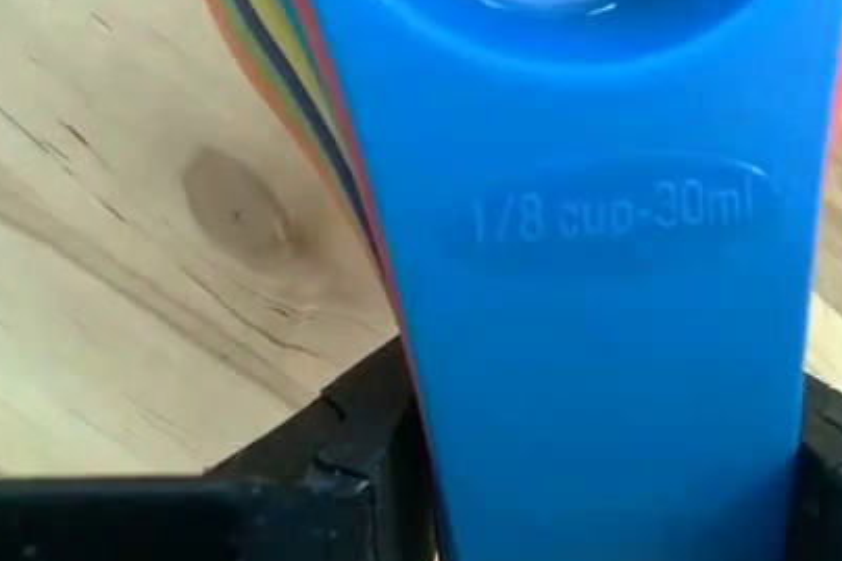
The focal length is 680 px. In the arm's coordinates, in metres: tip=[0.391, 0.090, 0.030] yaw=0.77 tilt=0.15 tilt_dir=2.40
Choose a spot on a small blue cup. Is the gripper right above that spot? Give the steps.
Small blue cup: pixel (601, 90)
Spot straight below the gripper: (563, 332)
Error right in the picture ≈ -0.002 m
Error up in the picture ≈ 0.040 m
Picture right, in the arm's axes = (cos(yaw), sin(yaw)) = (cos(0.77), sin(0.77)) = (0.718, 0.696)
Picture up, in the arm's axes = (-sin(yaw), cos(yaw)) = (-0.696, 0.718)
Move = error right · picture right + error up · picture up = -0.002 · (0.718, 0.696) + 0.040 · (-0.696, 0.718) = (-0.029, 0.027) m
Target = tip + move = (0.391, 0.090) + (-0.029, 0.027) = (0.362, 0.117) m
Distance to move = √((-0.029)² + 0.027²) = 0.040 m
Lined up (within 0.02 m)? 0.040 ≥ 0.02, so no
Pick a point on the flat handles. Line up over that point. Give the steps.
Flat handles: pixel (611, 386)
Spot straight below the gripper: (563, 332)
Error right in the picture ≈ 0.001 m
Error up in the picture ≈ 0.013 m, ignoring height (the point only appears below the landing spot because of the viewpoint)
Picture right, in the arm's axes = (cos(yaw), sin(yaw)) = (cos(0.77), sin(0.77)) = (0.718, 0.696)
Picture up, in the arm's axes = (-sin(yaw), cos(yaw)) = (-0.696, 0.718)
Move = error right · picture right + error up · picture up = 0.001 · (0.718, 0.696) + 0.013 · (-0.696, 0.718) = (-0.008, 0.010) m
Target = tip + move = (0.391, 0.090) + (-0.008, 0.010) = (0.383, 0.100) m
Distance to move = √((-0.008)² + 0.010²) = 0.013 m
Already lined up (within 0.02 m)? 0.013 < 0.02, so yes
